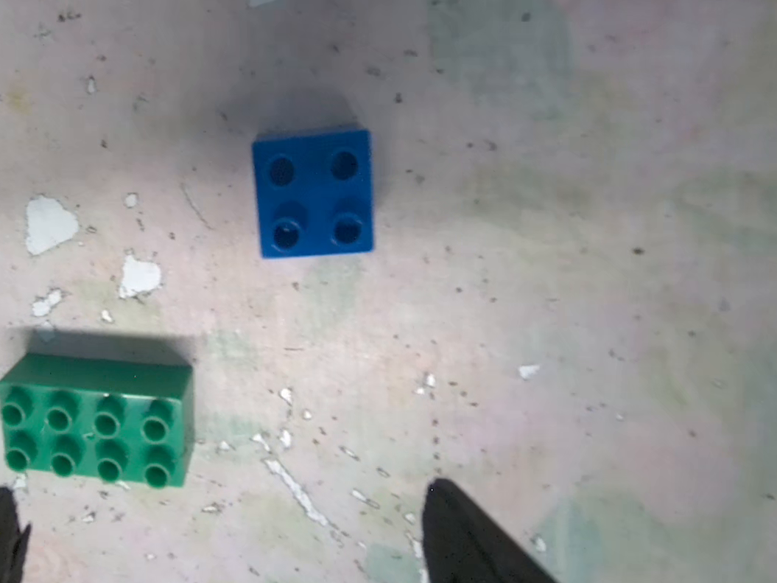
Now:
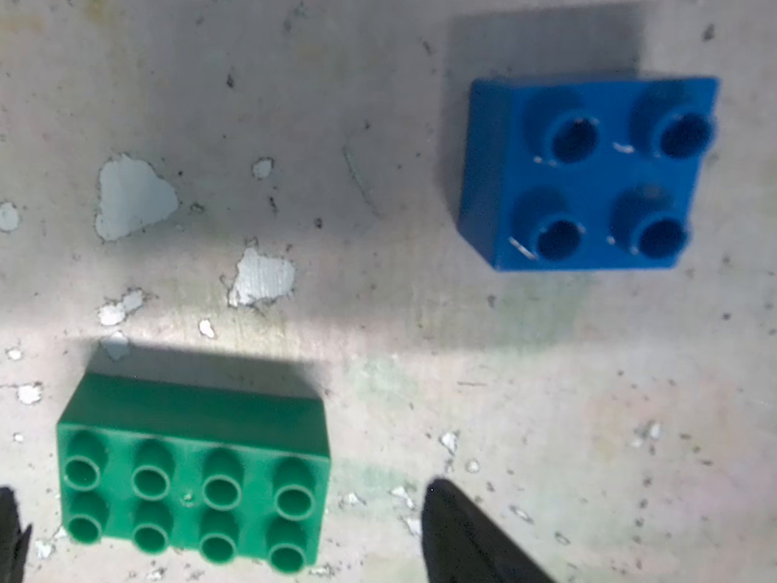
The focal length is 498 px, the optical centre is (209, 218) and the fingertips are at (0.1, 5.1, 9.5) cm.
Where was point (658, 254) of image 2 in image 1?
[348, 241]
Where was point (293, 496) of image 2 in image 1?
[152, 425]
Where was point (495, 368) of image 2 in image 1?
[308, 337]
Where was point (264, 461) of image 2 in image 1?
[139, 404]
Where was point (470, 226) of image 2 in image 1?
[262, 232]
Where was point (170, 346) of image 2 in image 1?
[83, 330]
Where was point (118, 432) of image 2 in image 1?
[39, 387]
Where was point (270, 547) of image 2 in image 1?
[144, 467]
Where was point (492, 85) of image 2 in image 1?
[264, 138]
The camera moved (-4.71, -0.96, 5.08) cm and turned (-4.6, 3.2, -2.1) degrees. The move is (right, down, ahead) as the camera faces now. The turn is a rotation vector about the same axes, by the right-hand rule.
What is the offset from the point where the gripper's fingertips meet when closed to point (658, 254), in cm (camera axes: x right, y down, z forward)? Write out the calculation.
Match in image 1: (348, 241)
Lens distortion: small
Without the rotation = (348, 241) rotated by (4.6, -3.2, 2.1) degrees = (318, 205)
Parallax in x = 318 - 658 = -340 px
Pixels from centre = 318 - 209 = 109 px
Depth = (focal length * move right - pixels from centre * move ahead) / parallax = (498 * (-4.71) - 109 * 5.08) / (-340) = (-2345.58 - 553.72) / (-340) = -2899.3 / (-340) = 8.5 cm
Right of the camera = (x - centre x) * depth / focal length = (658 - 209) * 8.5 / 498 = 7.7 cm
Down from the camera = (y - centre y) * depth / focal length = (254 - 218) * 8.5 / 498 = 0.6 cm
From the fingertips = (right, down, depth) - fingertips = (7.7, 0.6, 8.5) - (0.1, 5.1, 9.5) = (7.6, -4.5, -1.0) cm
If I closed now, would that point be between the fingertips? no
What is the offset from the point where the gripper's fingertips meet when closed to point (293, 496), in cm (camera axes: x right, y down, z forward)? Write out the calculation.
Match in image 1: (152, 425)
Lens distortion: small
Without the rotation = (152, 425) rotated by (4.6, -3.2, 2.1) degrees = (119, 378)
Parallax in x = 119 - 293 = -174 px
Pixels from centre = 119 - 209 = -90 px
Depth = (focal length * move right - pixels from centre * move ahead) / parallax = (498 * (-4.71) - (-90) * 5.08) / (-174) = (-2345.58 - (-457.2)) / (-174) = -1888.38 / (-174) = 10.9 cm
Right of the camera ≈ 1.8 cm
Down from the camera ≈ 5.7 cm
From the fingertips = (right, down, depth) - fingertips = (1.8, 5.7, 10.9) - (0.1, 5.1, 9.5) = (1.7, 0.6, 1.4) cm
If I closed now, would that point be between the fingertips? maybe
